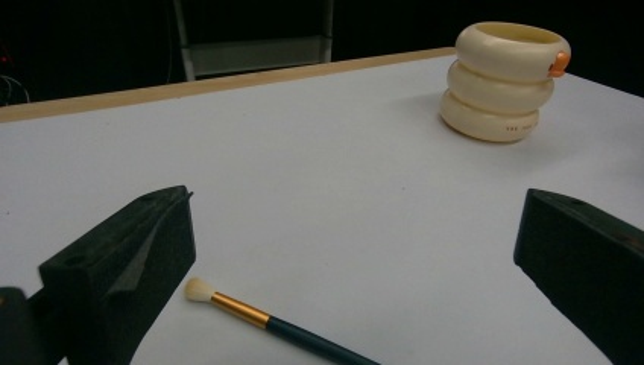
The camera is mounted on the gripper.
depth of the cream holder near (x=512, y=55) 29.1 cm.
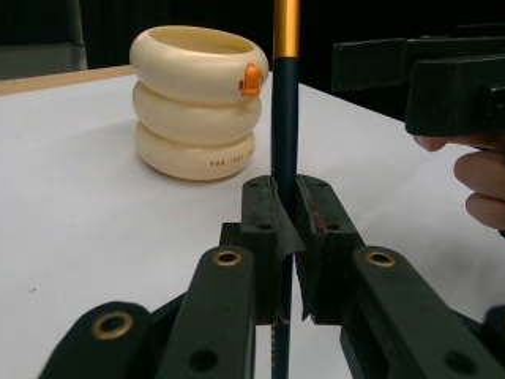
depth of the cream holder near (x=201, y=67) 22.2 cm.
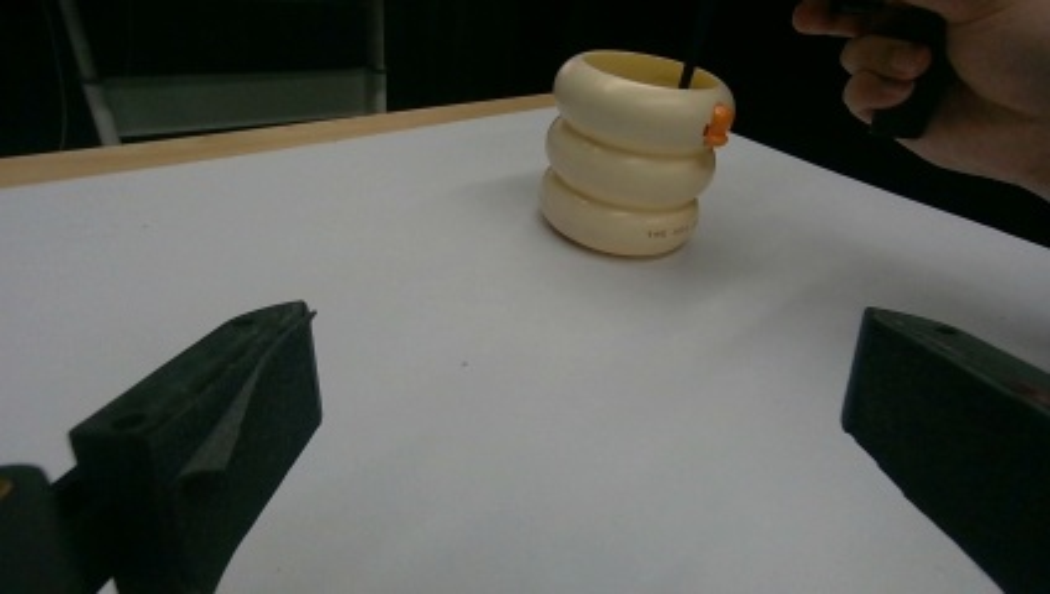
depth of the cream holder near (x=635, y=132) 27.8 cm.
